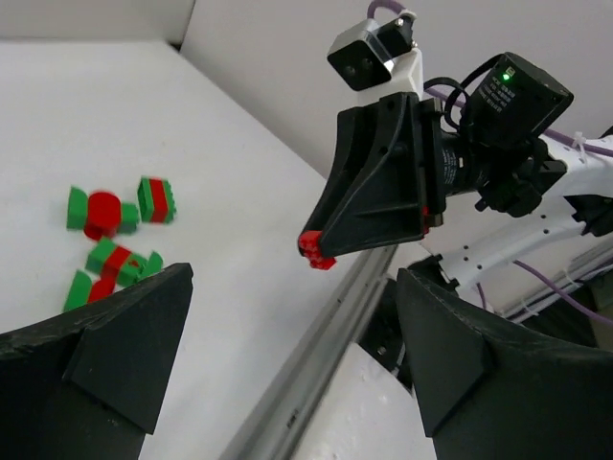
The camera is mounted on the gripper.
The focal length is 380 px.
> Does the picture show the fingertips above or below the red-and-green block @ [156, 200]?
below
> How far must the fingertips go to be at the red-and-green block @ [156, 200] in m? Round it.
0.44 meters
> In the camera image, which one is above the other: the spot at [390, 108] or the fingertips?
the spot at [390, 108]
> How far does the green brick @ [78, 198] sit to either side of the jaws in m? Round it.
left 0.28 meters
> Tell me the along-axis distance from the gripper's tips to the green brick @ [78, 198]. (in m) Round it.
0.25 meters
